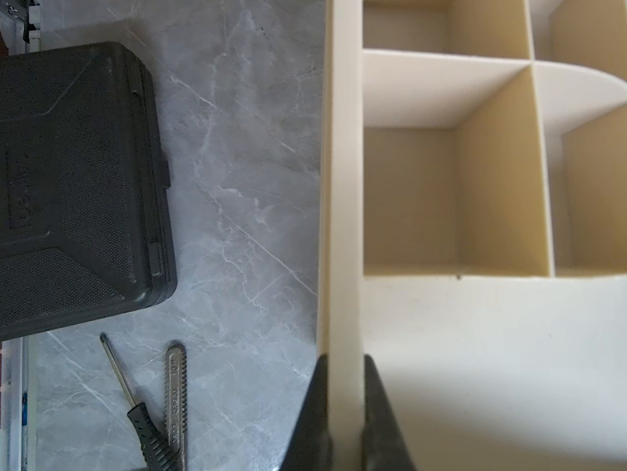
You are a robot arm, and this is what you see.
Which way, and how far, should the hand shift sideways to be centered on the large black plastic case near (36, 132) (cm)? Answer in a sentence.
Measured left/right from the fingertips, the large black plastic case near (36, 132) sits 26.6 cm left.
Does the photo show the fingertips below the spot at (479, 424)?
No.
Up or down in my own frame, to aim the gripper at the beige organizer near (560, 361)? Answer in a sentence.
For pointing at the beige organizer near (560, 361), the required vertical shift in the gripper frame is down.
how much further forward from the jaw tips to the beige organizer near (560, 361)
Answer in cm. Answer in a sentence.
The beige organizer near (560, 361) lies ahead of the gripper tips, along the gripper axis, by 4.3 cm.
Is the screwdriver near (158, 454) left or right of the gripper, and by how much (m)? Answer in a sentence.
Compared with the fingertips, the screwdriver near (158, 454) sits off to the side by 0.162 m left.
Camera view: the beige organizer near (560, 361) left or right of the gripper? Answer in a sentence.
To grasp the beige organizer near (560, 361), the jaws have to slide right.
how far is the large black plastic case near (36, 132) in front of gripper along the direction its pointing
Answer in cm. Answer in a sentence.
Counting only the direction the gripper points, the large black plastic case near (36, 132) is ahead of the jaw tips by 21.7 cm.
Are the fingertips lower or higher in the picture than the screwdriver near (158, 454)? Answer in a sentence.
In the picture, the fingertips appear higher than the screwdriver near (158, 454).
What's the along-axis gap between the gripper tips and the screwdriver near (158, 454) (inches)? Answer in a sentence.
Ignoring sideways offset, the screwdriver near (158, 454) is ahead of the fingertips along the gripper's pointing direction by 4.0 in.
